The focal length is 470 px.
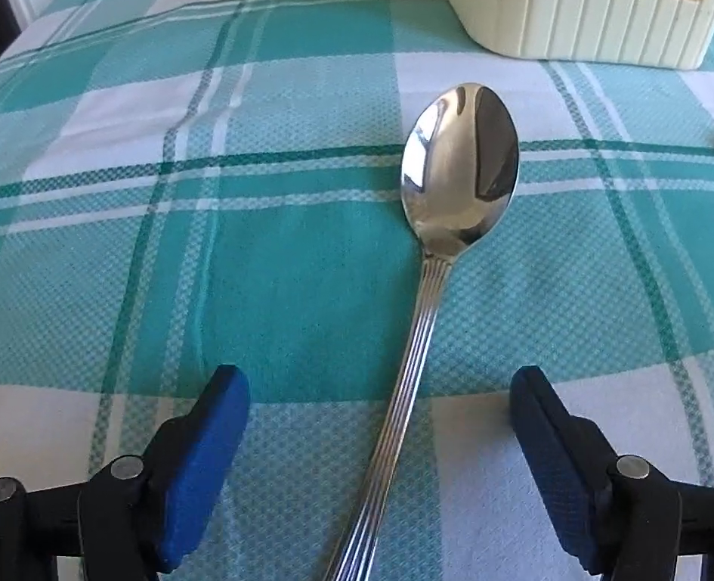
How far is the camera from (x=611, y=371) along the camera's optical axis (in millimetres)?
121

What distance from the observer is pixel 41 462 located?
0.374 ft

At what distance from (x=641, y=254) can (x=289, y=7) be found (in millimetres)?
241

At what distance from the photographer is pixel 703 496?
64 millimetres

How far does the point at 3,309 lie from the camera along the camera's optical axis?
0.471 feet

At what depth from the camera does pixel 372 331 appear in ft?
0.439

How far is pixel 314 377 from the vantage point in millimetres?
128

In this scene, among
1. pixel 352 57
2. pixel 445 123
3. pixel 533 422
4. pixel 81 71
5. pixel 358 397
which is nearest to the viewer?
pixel 533 422

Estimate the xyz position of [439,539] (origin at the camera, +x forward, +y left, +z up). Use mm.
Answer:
(103, -20, -62)

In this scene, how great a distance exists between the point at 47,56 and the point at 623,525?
0.393 meters

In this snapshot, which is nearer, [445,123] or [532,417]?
[532,417]

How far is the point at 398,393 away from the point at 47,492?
0.293 feet

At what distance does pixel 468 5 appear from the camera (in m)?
0.206

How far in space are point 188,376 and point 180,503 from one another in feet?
0.198

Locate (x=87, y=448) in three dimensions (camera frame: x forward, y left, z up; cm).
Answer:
(11.7, 8.0, -4.8)

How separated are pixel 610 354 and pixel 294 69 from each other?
7.25 inches

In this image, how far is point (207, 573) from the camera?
10.0 centimetres

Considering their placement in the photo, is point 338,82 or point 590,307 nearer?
point 590,307

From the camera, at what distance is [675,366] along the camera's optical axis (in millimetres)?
118

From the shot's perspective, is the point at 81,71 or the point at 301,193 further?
the point at 81,71

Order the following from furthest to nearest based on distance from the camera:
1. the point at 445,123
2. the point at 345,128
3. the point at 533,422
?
the point at 345,128 > the point at 445,123 > the point at 533,422

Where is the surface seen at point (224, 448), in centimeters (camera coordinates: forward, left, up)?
(10.0, 3.0, -3.6)

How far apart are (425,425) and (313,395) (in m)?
0.031
